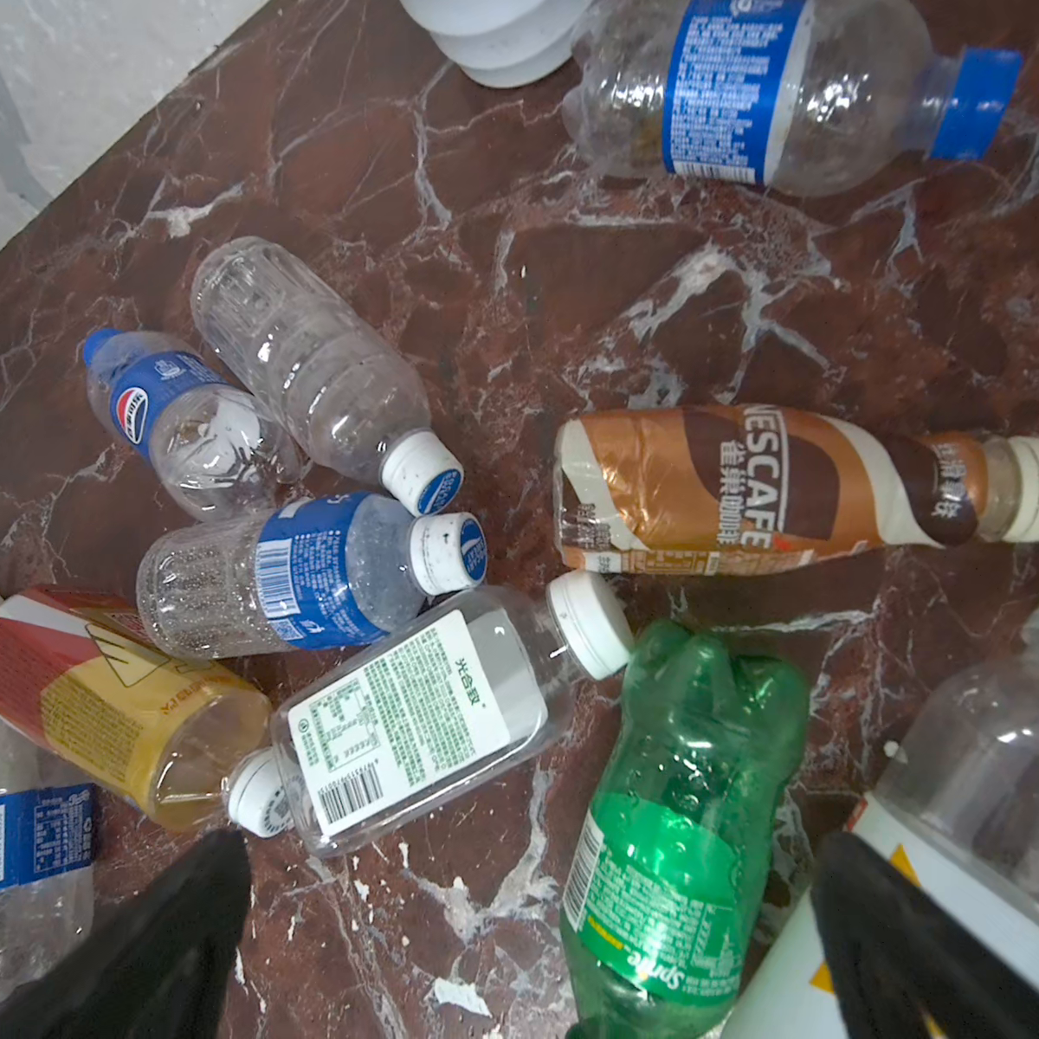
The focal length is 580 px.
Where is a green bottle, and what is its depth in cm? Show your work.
Pixel: (667, 878)
Edge pixels: (585, 820), (767, 869)
Apparent span = sqrt((767 - 585)^2 + (869 - 820)^2) = 188 px
Physical span ≈ 5.9 cm
Depth = focal length * physical span / apparent span = 580 * 5.9 / 188 = 18.2 cm
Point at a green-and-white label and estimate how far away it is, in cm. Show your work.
Pixel: (407, 719)
Edge pixels: (363, 667), (426, 786)
Apparent span = sqrt((426 - 363)^2 + (786 - 667)^2) = 135 px
Physical span ≈ 5.2 cm
Depth = focal length * physical span / apparent span = 580 * 5.2 / 135 = 22.3 cm
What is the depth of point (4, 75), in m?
0.396
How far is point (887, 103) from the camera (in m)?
0.205
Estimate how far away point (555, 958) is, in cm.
24.3
